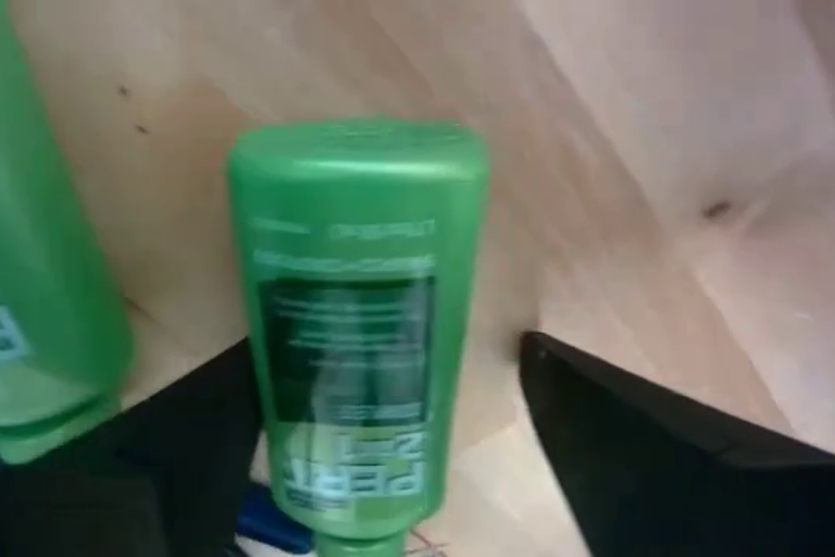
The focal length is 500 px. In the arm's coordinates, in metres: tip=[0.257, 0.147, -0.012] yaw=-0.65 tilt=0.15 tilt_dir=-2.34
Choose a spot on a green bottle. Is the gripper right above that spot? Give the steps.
Green bottle: pixel (351, 310)
Going straight down, the gripper lands at: (406, 362)
Error right in the image ≈ -0.010 m
Error up in the image ≈ 0.029 m
Image right, in the arm's axes = (cos(yaw), sin(yaw)) = (cos(-0.65), sin(-0.65)) = (0.796, -0.605)
Image up, in the arm's axes = (-sin(yaw), cos(yaw)) = (0.605, 0.796)
Move = error right × image right + error up × image up = -0.010 × (0.796, -0.605) + 0.029 × (0.605, 0.796) = (0.010, 0.029) m
Goal = tip + move = (0.257, 0.147) + (0.010, 0.029) = (0.267, 0.176) m
Length of the move = √(0.010² + 0.029²) = 0.031 m
Lined up (within 0.02 m)? 0.031 ≥ 0.02, so no
